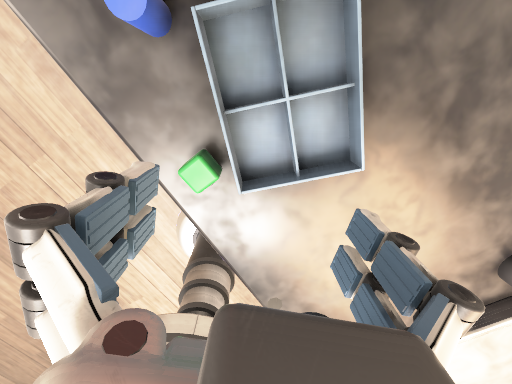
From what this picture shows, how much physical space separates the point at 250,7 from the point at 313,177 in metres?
0.15

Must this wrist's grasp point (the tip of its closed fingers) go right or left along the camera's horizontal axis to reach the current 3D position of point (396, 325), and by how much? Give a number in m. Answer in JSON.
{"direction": "right", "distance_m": 0.066}

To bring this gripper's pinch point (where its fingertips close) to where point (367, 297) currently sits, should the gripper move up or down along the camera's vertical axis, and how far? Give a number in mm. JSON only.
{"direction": "down", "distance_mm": 35}

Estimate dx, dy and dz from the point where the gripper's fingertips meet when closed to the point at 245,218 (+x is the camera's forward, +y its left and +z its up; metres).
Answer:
(0.122, 0.011, -0.013)

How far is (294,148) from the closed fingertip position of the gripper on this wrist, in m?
0.10

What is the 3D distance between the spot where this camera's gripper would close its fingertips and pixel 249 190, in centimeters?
7.6

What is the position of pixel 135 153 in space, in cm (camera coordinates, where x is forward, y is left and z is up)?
(24.0, 12.4, 4.0)

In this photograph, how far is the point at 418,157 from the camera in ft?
0.80

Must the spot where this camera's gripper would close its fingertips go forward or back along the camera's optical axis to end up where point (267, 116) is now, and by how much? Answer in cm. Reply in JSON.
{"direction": "forward", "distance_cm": 7.4}

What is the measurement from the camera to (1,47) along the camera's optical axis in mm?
1001

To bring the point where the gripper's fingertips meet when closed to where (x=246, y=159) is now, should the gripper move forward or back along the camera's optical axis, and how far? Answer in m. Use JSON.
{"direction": "forward", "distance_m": 0.090}

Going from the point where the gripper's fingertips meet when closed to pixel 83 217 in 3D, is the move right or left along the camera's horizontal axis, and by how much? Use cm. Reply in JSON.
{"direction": "left", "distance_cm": 5.5}

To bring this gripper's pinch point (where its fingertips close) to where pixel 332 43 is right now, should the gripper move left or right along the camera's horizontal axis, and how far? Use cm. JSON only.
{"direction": "right", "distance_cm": 6.7}

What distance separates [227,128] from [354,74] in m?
0.12

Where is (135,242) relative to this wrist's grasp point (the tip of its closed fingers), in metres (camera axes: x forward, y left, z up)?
(-0.026, 0.062, -0.009)

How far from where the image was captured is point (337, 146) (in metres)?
0.23

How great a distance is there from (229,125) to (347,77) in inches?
4.52

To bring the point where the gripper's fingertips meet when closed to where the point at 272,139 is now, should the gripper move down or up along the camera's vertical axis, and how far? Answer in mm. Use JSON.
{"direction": "up", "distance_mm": 70}

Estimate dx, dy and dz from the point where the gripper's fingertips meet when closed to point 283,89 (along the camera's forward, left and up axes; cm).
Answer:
(5.3, -2.6, 10.7)

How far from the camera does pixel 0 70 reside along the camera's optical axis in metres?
1.03
